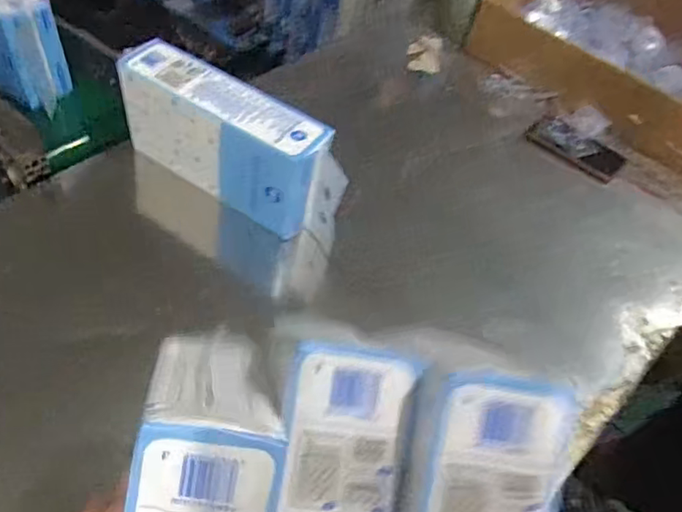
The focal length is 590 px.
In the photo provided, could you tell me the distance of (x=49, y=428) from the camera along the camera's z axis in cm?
65.0

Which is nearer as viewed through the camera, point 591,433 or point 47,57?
point 591,433

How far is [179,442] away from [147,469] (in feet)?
0.08

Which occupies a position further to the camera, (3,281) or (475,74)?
(475,74)

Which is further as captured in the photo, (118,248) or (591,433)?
(118,248)

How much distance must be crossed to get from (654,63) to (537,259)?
2.208 ft

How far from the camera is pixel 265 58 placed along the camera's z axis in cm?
194.7

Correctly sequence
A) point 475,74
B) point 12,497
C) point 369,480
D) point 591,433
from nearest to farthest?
1. point 369,480
2. point 12,497
3. point 591,433
4. point 475,74

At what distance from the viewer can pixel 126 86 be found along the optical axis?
2.702ft

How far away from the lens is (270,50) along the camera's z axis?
1.91m

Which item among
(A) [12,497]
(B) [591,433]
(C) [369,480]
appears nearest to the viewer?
(C) [369,480]

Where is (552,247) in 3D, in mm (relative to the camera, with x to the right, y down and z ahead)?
(319, -12, 961)

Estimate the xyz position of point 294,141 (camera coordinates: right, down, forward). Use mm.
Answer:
(-64, -150, 776)

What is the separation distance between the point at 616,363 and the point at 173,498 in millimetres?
682

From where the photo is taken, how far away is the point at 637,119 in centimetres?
110.3

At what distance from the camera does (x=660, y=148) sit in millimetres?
1094

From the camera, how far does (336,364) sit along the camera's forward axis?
0.38m

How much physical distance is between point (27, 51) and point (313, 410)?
82.1cm

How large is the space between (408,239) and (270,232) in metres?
0.23

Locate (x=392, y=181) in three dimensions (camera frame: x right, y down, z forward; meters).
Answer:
(0.080, -0.123, 1.003)

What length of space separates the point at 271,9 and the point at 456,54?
2.808 feet

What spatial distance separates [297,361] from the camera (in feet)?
1.21

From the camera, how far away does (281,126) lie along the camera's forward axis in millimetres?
790
